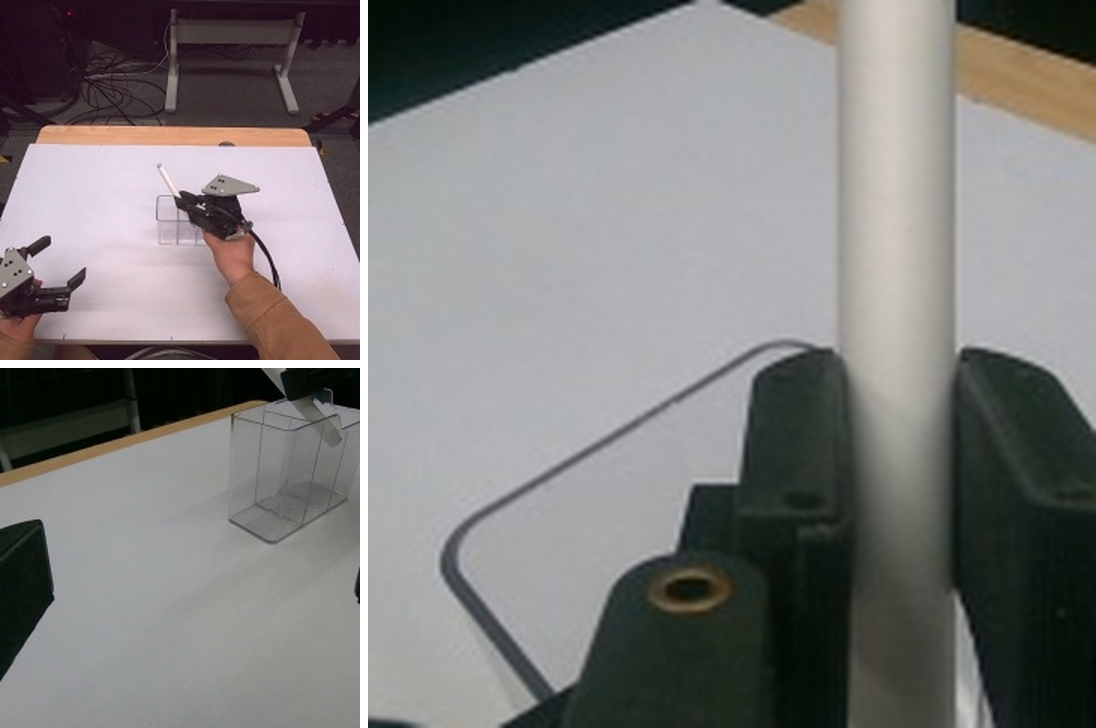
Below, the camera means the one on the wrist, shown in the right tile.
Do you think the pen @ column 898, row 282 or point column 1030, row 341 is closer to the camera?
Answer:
Between the pen @ column 898, row 282 and point column 1030, row 341, the one more in the foreground is the pen @ column 898, row 282.
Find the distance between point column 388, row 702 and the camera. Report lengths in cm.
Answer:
From where the picture was taken, point column 388, row 702 is about 23.0 cm away.
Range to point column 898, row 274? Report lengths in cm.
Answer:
Looking through the camera, point column 898, row 274 is about 9.4 cm away.
